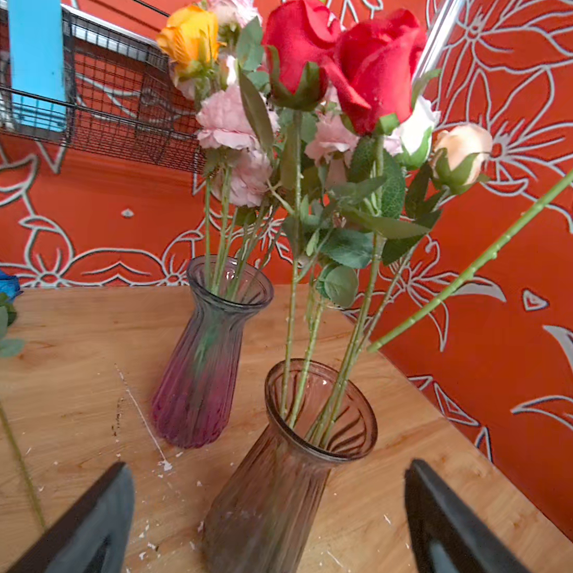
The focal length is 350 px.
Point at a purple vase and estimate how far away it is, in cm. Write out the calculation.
Pixel: (190, 406)
Edge pixels: (186, 447), (236, 260)
Size in the image = sqrt((236 - 186)**2 + (447 - 260)**2) = 194 px
True size ~ 23.2 cm
Depth = focal length * true size / size in the image = 350 * 23.2 / 194 = 41.9 cm
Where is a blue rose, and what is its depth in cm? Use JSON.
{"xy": [6, 282], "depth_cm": 51.5}
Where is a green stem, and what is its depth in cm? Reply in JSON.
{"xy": [23, 469], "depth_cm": 36.9}
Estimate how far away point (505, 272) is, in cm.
69.1
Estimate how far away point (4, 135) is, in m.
0.498
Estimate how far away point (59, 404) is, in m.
0.444
